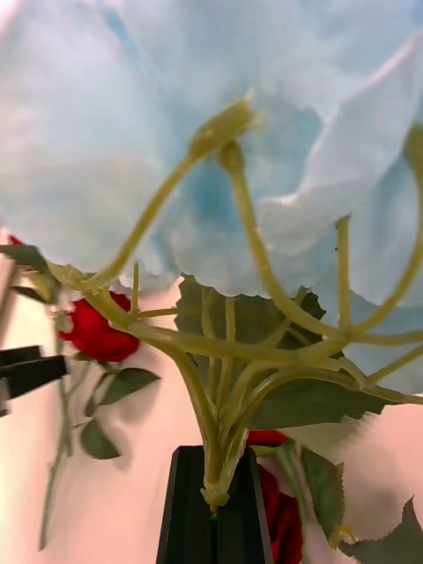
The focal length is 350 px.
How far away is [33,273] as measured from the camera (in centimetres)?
50.4

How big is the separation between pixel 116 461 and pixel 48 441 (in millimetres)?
139

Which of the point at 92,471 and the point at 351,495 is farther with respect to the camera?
the point at 92,471

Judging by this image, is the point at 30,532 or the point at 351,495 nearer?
the point at 351,495

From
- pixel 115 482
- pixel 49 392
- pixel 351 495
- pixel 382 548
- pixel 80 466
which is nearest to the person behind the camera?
pixel 382 548

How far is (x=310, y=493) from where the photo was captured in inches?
8.64

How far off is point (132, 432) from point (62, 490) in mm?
140

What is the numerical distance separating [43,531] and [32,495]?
50 millimetres

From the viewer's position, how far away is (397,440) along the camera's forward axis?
0.671 ft

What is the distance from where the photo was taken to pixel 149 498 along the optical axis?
12.33 inches

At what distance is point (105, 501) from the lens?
348mm

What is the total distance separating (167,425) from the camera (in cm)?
31.8

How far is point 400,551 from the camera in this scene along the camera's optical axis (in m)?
0.184

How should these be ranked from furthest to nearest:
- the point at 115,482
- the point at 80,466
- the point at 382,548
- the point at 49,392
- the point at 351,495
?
the point at 49,392, the point at 80,466, the point at 115,482, the point at 351,495, the point at 382,548

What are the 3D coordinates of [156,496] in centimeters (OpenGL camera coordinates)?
(-4.5, -19.2, -30.8)

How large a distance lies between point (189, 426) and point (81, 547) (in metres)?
0.198

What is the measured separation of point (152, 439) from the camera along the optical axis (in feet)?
1.069

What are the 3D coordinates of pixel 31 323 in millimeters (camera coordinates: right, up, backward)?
(-269, -62, -528)

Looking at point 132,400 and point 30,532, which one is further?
point 30,532

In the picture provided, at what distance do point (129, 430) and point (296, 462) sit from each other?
18.5 cm

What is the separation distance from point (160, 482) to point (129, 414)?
72mm

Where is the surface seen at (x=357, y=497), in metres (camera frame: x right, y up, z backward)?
(0.093, -0.132, -0.211)

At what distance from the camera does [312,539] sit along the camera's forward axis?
0.728 feet
